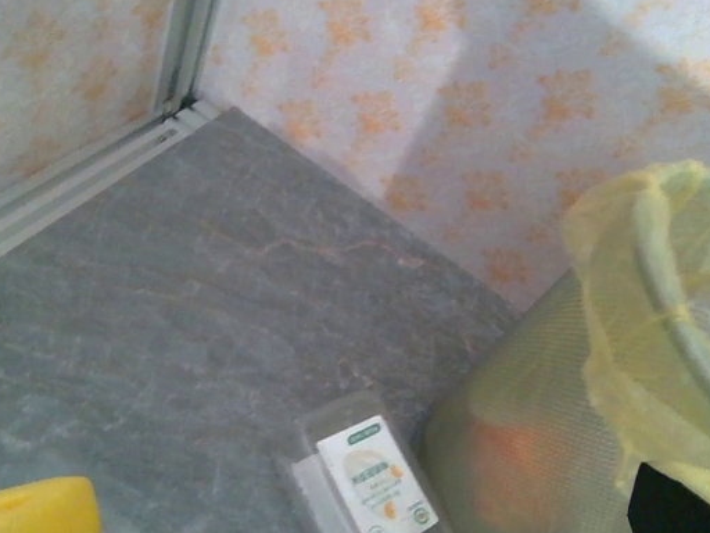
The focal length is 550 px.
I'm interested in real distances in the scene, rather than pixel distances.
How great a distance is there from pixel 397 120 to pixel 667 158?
0.258 m

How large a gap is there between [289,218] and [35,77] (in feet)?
0.830

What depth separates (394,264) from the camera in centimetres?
60.0

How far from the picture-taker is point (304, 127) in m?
0.628

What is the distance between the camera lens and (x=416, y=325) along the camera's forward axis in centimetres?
55.9

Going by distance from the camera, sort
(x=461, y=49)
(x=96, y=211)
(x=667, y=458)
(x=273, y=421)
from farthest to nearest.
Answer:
(x=461, y=49) → (x=96, y=211) → (x=273, y=421) → (x=667, y=458)

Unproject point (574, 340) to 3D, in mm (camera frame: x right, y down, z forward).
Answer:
(125, 42, 306)

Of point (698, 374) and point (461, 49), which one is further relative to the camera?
point (461, 49)

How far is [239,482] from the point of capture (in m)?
0.389

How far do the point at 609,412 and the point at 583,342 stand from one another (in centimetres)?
6.2

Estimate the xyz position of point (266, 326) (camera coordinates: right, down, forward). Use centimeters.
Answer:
(-7.8, 5.4, 48.0)

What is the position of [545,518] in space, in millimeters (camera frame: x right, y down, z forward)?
(113, 149, 314)

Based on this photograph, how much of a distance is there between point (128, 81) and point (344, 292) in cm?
31.9

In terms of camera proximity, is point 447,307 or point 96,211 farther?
point 447,307

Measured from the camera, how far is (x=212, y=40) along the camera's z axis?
0.613 m

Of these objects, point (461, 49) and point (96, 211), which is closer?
point (96, 211)

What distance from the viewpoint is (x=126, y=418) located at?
1.255 feet

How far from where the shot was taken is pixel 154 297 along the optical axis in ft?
1.480

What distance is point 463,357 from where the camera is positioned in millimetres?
559

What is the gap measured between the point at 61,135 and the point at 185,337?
0.256 meters

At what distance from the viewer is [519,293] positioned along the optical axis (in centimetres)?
63.6

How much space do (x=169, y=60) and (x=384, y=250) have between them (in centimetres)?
31.7

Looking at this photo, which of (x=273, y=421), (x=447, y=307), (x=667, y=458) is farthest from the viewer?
(x=447, y=307)
